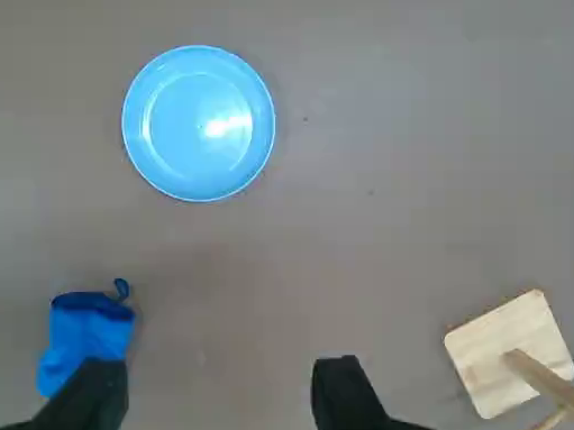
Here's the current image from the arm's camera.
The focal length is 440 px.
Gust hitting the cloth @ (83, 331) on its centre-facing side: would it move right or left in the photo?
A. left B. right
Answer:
A
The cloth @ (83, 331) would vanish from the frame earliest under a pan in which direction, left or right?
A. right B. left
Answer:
A
